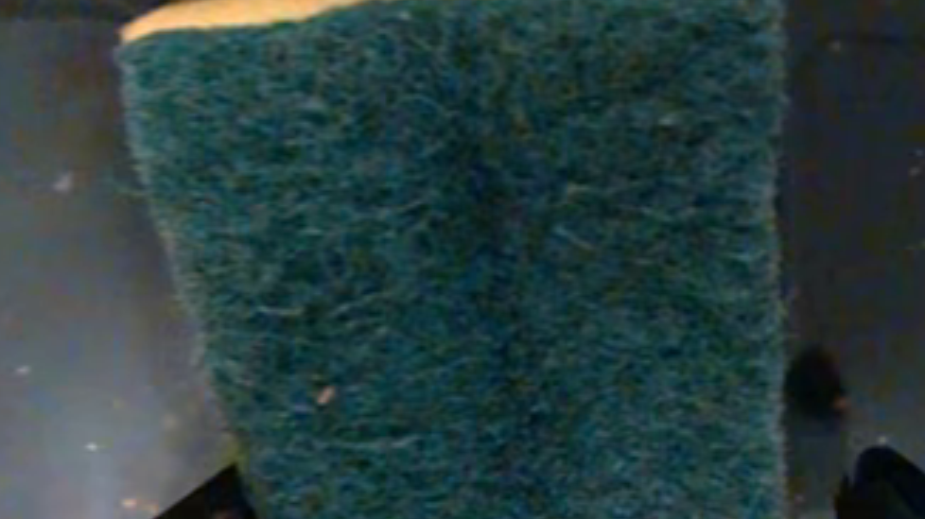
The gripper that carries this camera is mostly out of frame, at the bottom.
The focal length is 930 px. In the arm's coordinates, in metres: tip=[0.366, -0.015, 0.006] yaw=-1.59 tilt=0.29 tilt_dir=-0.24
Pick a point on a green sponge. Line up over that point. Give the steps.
Green sponge: pixel (458, 174)
Where the gripper would land: (566, 497)
Offset right in the image ≈ -0.010 m
Offset up in the image ≈ 0.037 m
Image right, in the arm's axes = (cos(yaw), sin(yaw)) = (cos(-1.59), sin(-1.59)) = (-0.019, -1.000)
Image up, in the arm's axes = (-sin(yaw), cos(yaw)) = (1.000, -0.019)
Move = offset right × image right + offset up × image up = -0.010 × (-0.019, -1.000) + 0.037 × (1.000, -0.019) = (0.037, 0.009) m
Target = tip + move = (0.366, -0.015) + (0.037, 0.009) = (0.403, -0.006) m
Distance to move = √(0.037² + 0.009²) = 0.038 m
Lined up before moving (within 0.02 m)? 0.038 ≥ 0.02, so no
